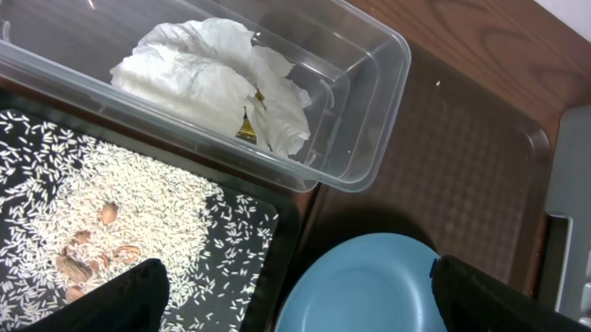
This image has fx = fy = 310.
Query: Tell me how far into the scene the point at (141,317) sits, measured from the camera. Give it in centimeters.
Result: 8.3 centimeters
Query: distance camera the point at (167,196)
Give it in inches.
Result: 10.6 inches
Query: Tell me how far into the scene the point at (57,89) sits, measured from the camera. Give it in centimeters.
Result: 25.2 centimeters
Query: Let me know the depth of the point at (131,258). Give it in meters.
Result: 0.257 meters
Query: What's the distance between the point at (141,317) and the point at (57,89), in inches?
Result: 9.9 inches
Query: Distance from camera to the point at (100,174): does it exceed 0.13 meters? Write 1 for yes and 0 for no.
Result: 1
